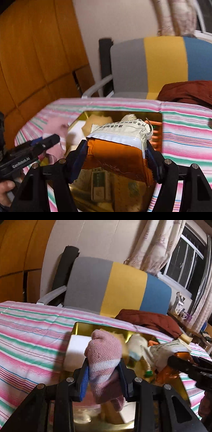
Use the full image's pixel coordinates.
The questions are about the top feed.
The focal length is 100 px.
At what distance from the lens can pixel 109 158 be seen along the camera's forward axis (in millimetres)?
86

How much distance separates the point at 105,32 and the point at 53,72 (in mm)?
801

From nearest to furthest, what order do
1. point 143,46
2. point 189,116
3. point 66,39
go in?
point 189,116 → point 143,46 → point 66,39

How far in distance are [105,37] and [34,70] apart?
36.13 inches

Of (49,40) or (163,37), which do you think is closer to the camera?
(163,37)

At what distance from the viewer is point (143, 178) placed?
0.068 metres

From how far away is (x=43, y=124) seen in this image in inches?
19.60

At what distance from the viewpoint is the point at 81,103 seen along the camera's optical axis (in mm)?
564

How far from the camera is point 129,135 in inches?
3.53

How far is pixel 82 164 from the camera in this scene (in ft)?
0.269

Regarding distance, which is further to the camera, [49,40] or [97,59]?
[97,59]

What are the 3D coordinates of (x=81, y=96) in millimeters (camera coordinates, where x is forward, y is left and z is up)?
(1300, 332, 129)

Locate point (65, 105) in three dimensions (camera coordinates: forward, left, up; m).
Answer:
(0.636, 0.274, 0.011)

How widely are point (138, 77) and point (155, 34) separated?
57.6cm

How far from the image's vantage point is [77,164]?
0.239 ft

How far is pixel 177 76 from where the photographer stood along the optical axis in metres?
0.654

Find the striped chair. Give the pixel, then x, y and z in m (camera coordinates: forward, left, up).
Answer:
(164, 65), at (0.691, -0.479, 0.355)

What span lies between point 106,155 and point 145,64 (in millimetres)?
884
